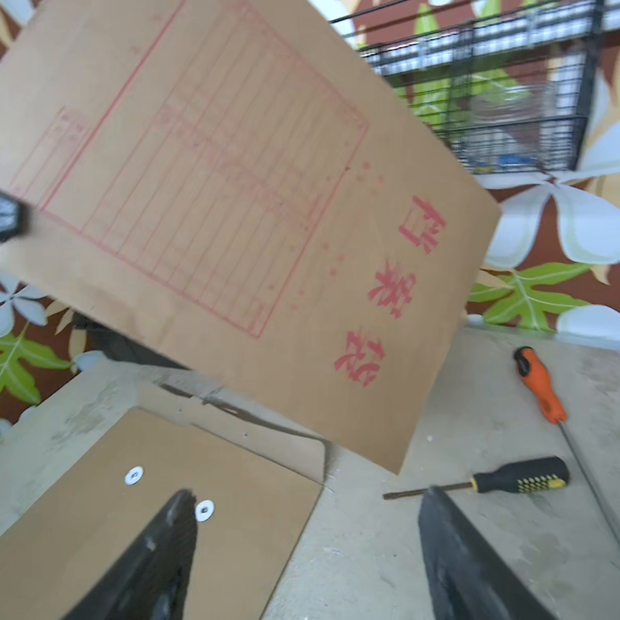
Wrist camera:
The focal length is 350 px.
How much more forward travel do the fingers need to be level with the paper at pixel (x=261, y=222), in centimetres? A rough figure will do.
15 centimetres.

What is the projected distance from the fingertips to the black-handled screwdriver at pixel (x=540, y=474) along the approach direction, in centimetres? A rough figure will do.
19 centimetres.

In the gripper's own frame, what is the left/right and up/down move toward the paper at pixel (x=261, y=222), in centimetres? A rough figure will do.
3 centimetres left, 4 centimetres up.

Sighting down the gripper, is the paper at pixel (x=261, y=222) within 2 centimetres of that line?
No.

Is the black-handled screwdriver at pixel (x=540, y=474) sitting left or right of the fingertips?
Right.

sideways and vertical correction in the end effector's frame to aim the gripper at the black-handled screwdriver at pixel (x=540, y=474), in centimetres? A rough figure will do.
24 centimetres right, 22 centimetres down.

